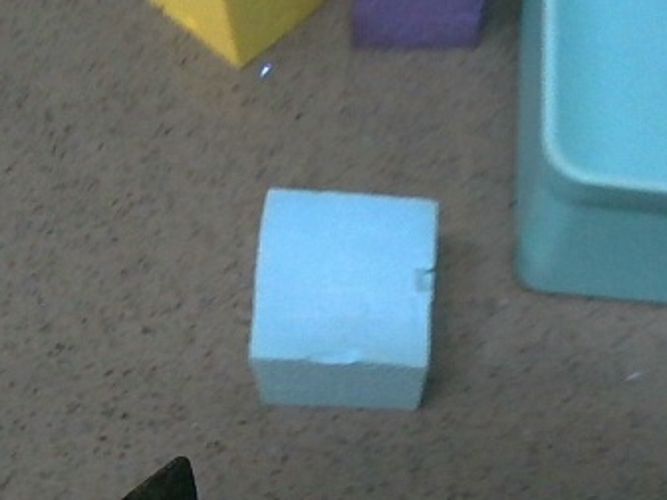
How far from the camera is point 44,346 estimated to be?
0.308m

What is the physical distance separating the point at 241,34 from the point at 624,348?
0.672 feet

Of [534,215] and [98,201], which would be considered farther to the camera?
[98,201]

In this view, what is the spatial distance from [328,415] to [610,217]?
0.412 ft

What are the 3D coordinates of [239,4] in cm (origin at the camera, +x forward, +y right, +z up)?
(33.4, -3.7, 9.8)

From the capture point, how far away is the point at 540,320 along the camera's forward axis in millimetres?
304

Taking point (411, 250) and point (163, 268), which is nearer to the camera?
point (411, 250)

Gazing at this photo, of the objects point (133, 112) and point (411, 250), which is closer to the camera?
point (411, 250)

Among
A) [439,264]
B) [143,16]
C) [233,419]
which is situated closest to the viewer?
[233,419]

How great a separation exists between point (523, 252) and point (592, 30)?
0.459 ft

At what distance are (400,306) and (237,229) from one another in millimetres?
101

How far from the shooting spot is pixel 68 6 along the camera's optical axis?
0.381m

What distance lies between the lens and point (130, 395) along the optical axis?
298mm

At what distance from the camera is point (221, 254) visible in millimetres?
323

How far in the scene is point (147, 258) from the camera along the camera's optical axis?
32.3cm

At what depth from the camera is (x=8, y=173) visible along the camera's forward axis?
342 mm

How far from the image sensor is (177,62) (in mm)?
365

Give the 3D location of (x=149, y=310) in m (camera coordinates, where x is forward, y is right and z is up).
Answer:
(0.312, -0.069, -0.024)

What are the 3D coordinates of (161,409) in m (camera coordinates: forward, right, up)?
(0.295, -0.062, -0.059)

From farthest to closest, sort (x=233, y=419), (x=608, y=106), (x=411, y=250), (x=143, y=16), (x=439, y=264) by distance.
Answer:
(x=143, y=16), (x=608, y=106), (x=439, y=264), (x=233, y=419), (x=411, y=250)

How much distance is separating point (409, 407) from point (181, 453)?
83mm

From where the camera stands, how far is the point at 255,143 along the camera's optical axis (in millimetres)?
345
